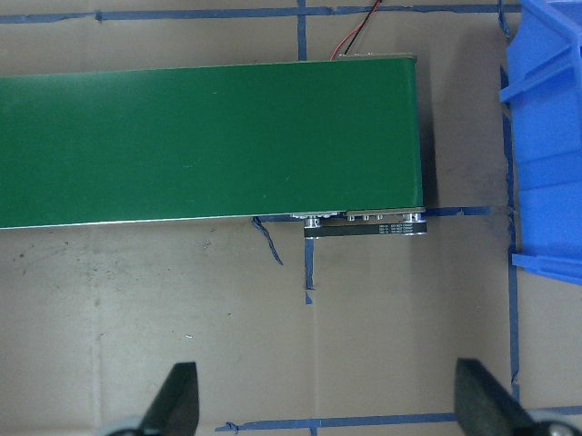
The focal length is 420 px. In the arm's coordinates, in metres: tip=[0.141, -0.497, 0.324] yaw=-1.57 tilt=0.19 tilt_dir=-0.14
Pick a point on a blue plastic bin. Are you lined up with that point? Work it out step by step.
Blue plastic bin: at (542, 93)
Going straight down, the gripper lands at: (297, 289)
Gap right in the picture ≈ 0.248 m
Gap up in the picture ≈ 0.197 m
Picture right, in the arm's axes = (cos(yaw), sin(yaw)) = (cos(-1.57), sin(-1.57)) = (0.001, -1.000)
Picture up, in the arm's axes = (-sin(yaw), cos(yaw)) = (1.000, 0.001)
Move = gap right * picture right + gap up * picture up = 0.248 * (0.001, -1.000) + 0.197 * (1.000, 0.001) = (0.197, -0.248) m
Goal = tip + move = (0.141, -0.497) + (0.197, -0.248) = (0.338, -0.745) m
Distance to move = sqrt(0.197^2 + (-0.248)^2) = 0.317 m
Lined up (within 0.02 m)? 0.317 >= 0.02, so no
